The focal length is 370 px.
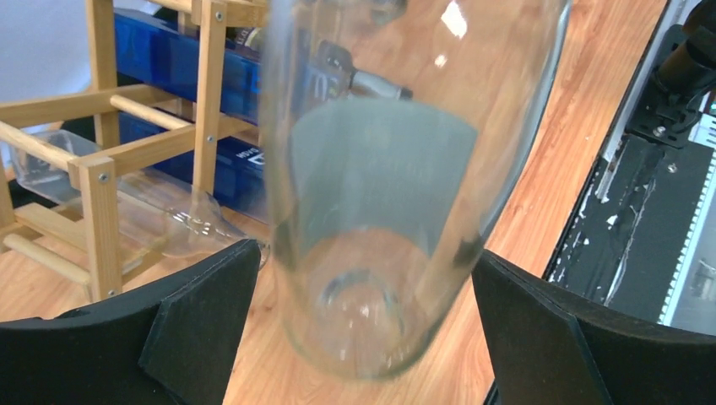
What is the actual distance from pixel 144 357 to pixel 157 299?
14mm

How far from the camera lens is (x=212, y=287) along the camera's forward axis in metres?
0.106

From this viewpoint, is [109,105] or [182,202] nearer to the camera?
[182,202]

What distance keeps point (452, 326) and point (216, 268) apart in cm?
35.4

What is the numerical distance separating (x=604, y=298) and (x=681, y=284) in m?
0.087

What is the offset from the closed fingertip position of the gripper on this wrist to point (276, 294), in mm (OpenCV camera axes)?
(-104, 86, 286)

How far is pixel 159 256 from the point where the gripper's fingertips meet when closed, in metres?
0.263

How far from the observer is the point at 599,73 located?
51.0 cm

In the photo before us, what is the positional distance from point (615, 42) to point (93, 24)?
646 mm

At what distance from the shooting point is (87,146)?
345 millimetres

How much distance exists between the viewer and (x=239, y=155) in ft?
1.272

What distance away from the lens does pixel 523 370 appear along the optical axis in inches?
3.84

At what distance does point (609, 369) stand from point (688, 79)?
54.5 cm

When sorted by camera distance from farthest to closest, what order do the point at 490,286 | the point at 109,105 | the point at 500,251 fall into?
the point at 500,251
the point at 109,105
the point at 490,286

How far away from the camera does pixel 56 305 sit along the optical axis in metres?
0.449

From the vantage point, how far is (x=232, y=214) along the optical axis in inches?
16.32

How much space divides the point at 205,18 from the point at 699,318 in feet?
1.870

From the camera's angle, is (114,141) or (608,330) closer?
(608,330)

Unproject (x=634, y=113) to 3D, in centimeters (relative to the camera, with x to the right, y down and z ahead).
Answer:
(36.2, -12.4, 48.3)

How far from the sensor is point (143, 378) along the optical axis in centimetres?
7.5

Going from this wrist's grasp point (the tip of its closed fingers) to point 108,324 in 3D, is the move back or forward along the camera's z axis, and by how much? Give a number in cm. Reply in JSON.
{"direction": "back", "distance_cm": 8.4}

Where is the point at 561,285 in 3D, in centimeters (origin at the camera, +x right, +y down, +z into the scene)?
(22.8, 9.2, 41.8)

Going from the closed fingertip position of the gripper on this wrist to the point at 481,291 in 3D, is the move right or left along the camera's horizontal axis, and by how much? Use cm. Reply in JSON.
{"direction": "right", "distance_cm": 4.3}

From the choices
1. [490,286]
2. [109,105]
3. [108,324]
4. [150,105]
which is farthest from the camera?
[150,105]

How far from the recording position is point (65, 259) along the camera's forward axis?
301mm

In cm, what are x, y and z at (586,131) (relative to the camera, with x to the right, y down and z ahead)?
(29.6, -10.0, 48.2)

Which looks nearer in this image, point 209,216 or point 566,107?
point 209,216
